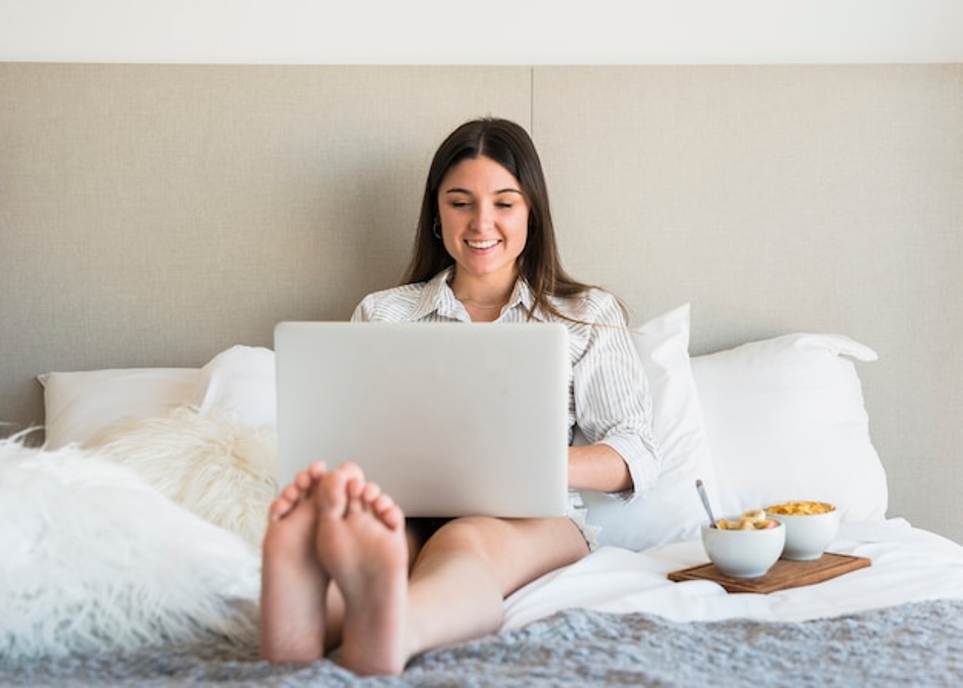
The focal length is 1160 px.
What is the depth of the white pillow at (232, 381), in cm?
226.4
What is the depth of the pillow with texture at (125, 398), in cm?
239.5
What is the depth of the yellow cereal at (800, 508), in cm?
195.3
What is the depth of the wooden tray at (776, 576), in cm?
184.3
